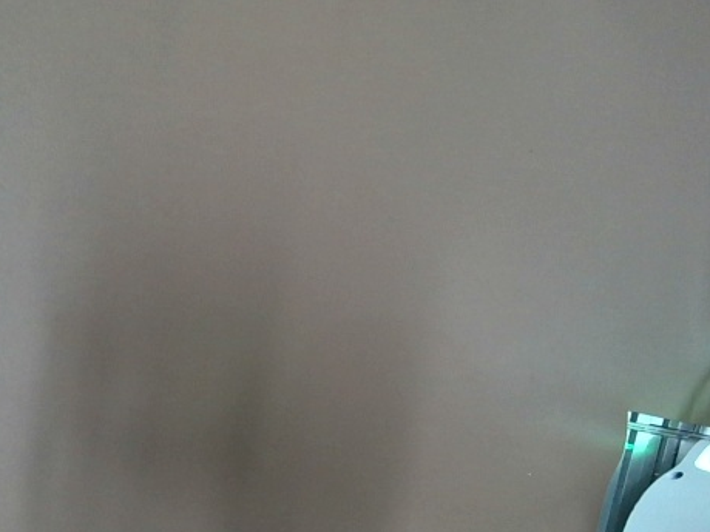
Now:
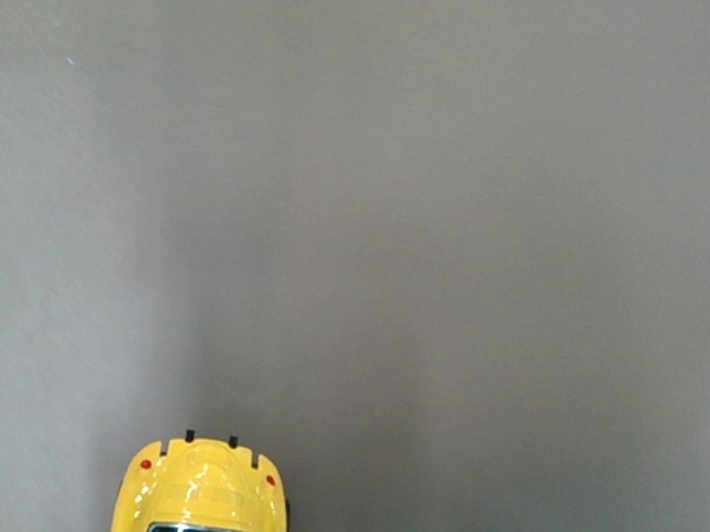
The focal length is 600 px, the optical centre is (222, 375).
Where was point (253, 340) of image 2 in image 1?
[42, 522]
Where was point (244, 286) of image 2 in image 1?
[42, 480]
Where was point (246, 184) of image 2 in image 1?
[59, 398]
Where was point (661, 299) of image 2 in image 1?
[361, 516]
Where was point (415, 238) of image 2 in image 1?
[190, 455]
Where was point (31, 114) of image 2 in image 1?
out of view
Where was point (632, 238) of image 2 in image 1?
[351, 470]
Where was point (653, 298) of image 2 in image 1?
[356, 515]
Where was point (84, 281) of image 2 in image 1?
out of view
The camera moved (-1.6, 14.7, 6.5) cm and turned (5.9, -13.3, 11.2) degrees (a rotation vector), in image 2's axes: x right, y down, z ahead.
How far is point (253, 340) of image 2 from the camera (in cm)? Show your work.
Same point in image 1: (42, 522)
Lens distortion: small
With the camera's turn undone = (42, 522) rotated by (-5.9, 13.3, -11.2) degrees = (220, 602)
Disparity in y = 602 - 340 = 262 px
Pixels from centre = 602 - 375 = 227 px
Depth = (focal length * move down - pixels from centre * move ahead) / disparity = (600 * 14.7 - 227 * 6.5) / 262 = (8820 - 1475.5) / 262 = 7344.5 / 262 = 28.0 cm
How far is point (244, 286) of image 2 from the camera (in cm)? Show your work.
Same point in image 1: (42, 480)
Lens distortion: small
With the camera's turn undone = (42, 480) rotated by (-5.9, 13.3, -11.2) degrees = (212, 559)
Disparity in y = 559 - 286 = 273 px
Pixels from centre = 559 - 375 = 184 px
Depth = (focal length * move down - pixels from centre * move ahead) / disparity = (600 * 14.7 - 184 * 6.5) / 273 = (8820 - 1196) / 273 = 7624 / 273 = 27.9 cm
